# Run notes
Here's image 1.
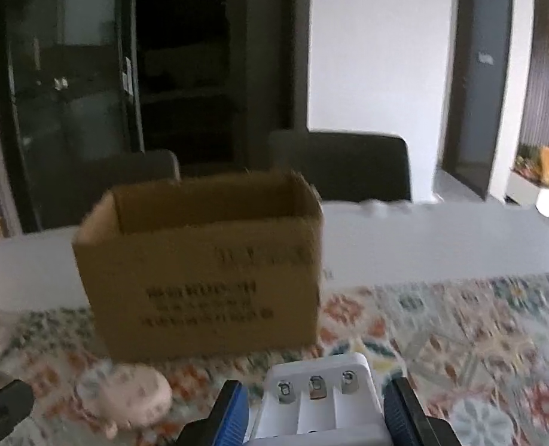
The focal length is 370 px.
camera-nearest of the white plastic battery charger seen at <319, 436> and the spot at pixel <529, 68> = the white plastic battery charger seen at <319, 436>
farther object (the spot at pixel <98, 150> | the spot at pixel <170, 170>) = the spot at pixel <98, 150>
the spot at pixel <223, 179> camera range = 434mm
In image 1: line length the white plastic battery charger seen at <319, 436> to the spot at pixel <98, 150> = 1753mm
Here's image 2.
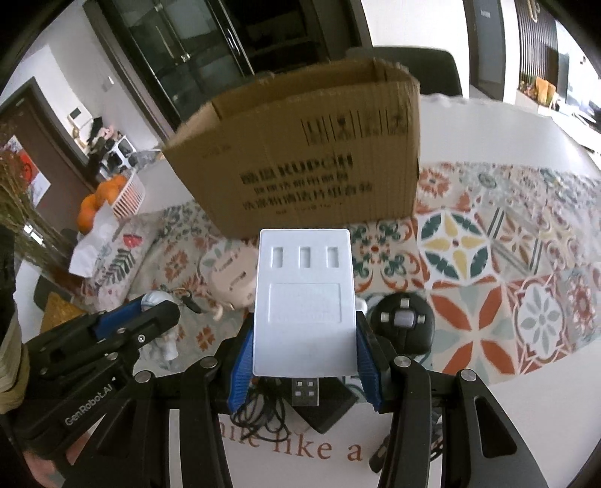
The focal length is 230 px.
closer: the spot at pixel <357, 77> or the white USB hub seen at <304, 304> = the white USB hub seen at <304, 304>
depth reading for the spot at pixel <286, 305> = 104mm
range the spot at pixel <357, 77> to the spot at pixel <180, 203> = 376mm
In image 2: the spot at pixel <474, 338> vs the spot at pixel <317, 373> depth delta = 62mm
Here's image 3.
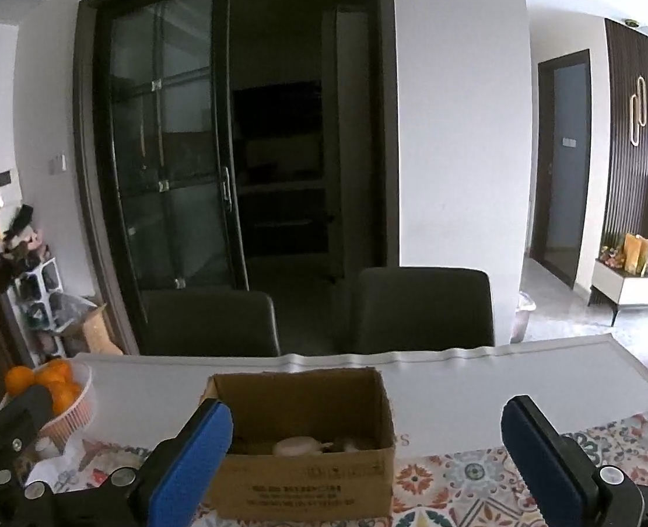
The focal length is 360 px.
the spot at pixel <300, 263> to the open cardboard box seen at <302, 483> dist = 3030mm
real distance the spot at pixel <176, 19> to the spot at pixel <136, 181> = 835mm
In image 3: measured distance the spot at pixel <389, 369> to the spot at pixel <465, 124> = 1112mm
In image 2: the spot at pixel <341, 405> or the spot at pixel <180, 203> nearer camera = the spot at pixel <341, 405>
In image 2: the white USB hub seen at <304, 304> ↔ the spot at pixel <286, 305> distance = 9mm
